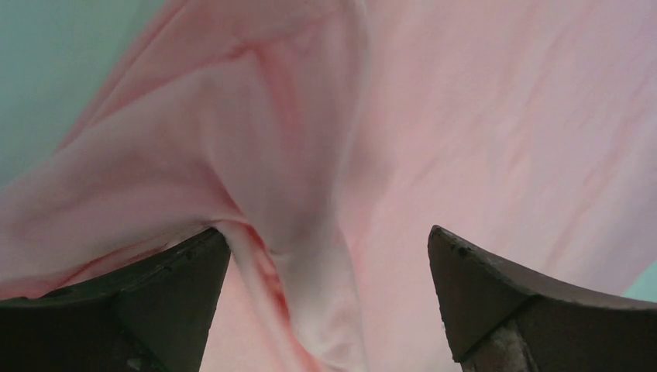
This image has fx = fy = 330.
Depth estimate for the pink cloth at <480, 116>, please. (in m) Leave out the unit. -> 0.187
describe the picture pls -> A blurry close-up of pink fabric with raised folds on a pale surface, with two dark gripper fingers at the bottom edge.
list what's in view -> A rumpled pink cloth, a pale greenish surface under it, and two dark gripper fingers.
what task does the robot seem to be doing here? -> It seems to be handling a piece of fabric, maybe folding or straightening it.
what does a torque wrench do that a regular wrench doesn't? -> It lets you tighten a fastener to a specific torque.
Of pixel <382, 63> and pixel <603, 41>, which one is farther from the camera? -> pixel <603, 41>
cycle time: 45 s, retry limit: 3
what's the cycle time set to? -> 45 s
